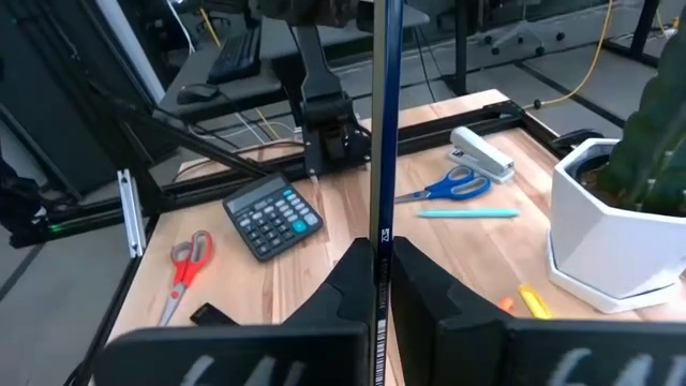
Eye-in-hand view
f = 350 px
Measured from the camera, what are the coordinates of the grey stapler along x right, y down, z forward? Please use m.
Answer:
(0.222, -0.062, 0.583)
